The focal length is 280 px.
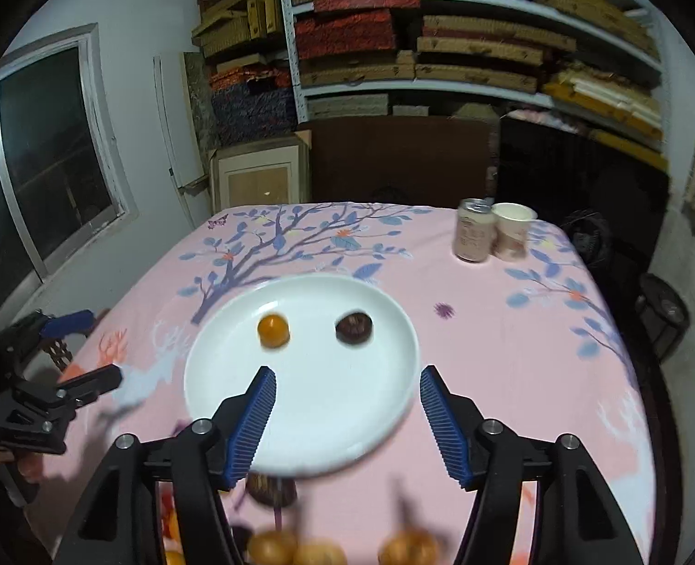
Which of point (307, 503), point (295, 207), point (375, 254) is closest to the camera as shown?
point (307, 503)

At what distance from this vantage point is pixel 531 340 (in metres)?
0.29

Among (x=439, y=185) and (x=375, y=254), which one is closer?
(x=375, y=254)

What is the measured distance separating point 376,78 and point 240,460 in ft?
4.43

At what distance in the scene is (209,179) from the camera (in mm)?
1535

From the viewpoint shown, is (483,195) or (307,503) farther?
(483,195)

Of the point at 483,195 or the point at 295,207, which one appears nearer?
the point at 295,207

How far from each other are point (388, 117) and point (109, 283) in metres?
1.52

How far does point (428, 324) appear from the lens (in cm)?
34.2

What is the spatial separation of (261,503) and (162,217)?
1.54 metres

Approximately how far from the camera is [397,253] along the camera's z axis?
0.47m

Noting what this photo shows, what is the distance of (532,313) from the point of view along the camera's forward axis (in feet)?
1.07

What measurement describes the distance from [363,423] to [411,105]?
1317 millimetres

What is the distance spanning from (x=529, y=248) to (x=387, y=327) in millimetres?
337

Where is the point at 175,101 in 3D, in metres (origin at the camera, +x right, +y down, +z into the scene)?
(-0.941, -1.012, 1.111)

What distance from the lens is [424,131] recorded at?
3.583ft

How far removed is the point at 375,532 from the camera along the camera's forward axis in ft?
0.53

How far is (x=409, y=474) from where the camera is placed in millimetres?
201

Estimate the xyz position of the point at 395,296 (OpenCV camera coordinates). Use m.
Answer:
(0.067, 0.019, 0.389)

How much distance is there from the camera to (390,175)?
1.24 metres

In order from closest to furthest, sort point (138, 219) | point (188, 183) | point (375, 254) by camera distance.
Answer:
1. point (375, 254)
2. point (138, 219)
3. point (188, 183)

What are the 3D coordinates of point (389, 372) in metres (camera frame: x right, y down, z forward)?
(0.044, 0.092, 0.279)

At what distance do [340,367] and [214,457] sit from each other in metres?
0.24
